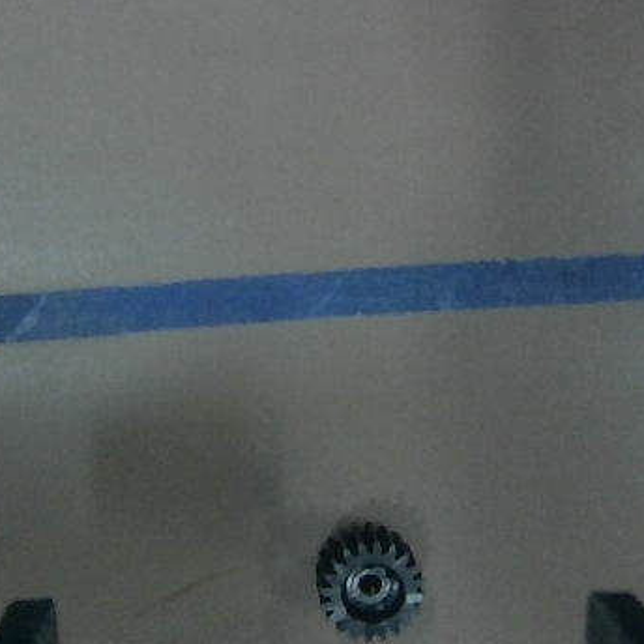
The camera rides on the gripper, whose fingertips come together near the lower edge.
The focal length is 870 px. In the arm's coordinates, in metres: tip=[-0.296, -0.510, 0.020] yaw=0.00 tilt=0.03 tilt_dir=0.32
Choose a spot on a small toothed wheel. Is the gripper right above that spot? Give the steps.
Small toothed wheel: pixel (369, 579)
Going straight down, the gripper lands at: (303, 554)
Error right in the picture ≈ 0.014 m
Error up in the picture ≈ -0.003 m
Picture right, in the arm's axes = (cos(yaw), sin(yaw)) = (cos(0.00), sin(0.00)) = (1.000, 0.000)
Picture up, in the arm's axes = (-sin(yaw), cos(yaw)) = (0.000, 1.000)
Move = error right × picture right + error up × picture up = 0.014 × (1.000, 0.000) + (-0.003) × (0.000, 1.000) = (0.014, -0.003) m
New position = tip + move = (-0.296, -0.510) + (0.014, -0.003) = (-0.282, -0.513) m
Length of the move = √(0.014² + (-0.003)²) = 0.014 m
Lined up (within 0.02 m)? 0.014 < 0.02, so yes
